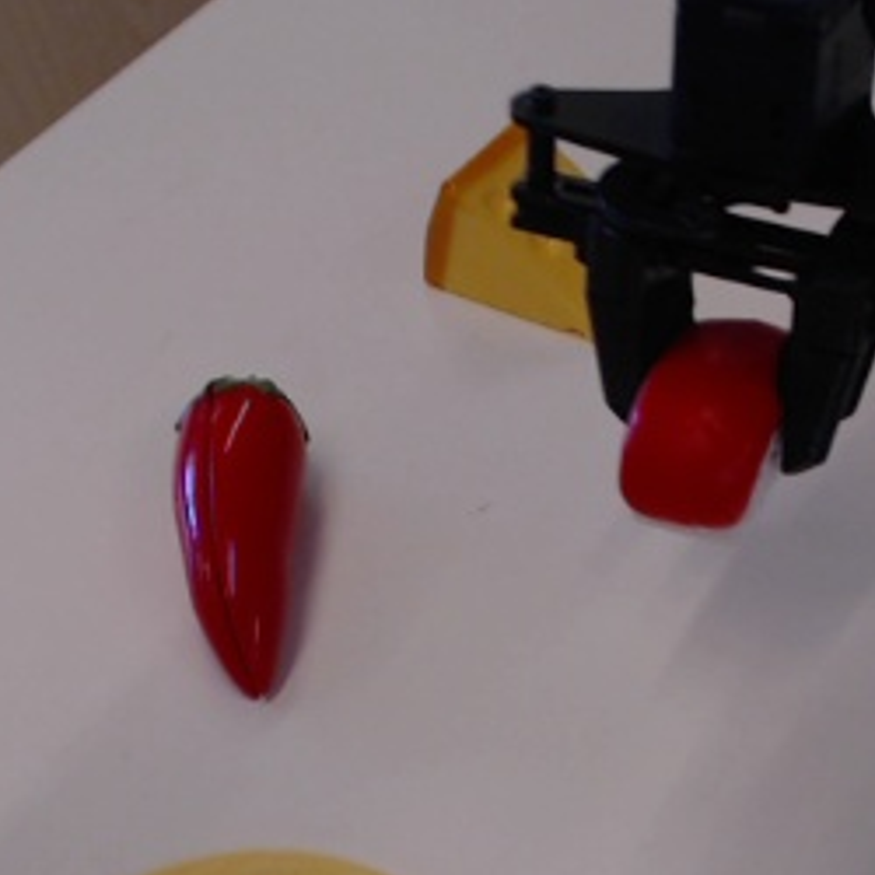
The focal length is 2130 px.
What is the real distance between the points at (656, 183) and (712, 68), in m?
0.04
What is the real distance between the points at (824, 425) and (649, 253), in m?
0.05
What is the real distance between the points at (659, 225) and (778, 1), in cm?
6.5
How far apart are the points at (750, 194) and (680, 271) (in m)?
0.05
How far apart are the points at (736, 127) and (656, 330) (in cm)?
5.7
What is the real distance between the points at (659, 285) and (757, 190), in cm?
4.0
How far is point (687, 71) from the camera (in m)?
0.40
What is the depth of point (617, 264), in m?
0.43
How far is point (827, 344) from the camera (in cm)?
42.7
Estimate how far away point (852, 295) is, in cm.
41.7
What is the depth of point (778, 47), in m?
0.39
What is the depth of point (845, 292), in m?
0.42
